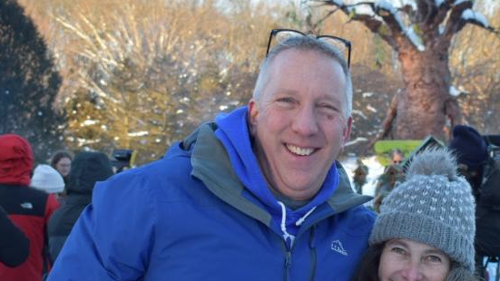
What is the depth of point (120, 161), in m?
8.656
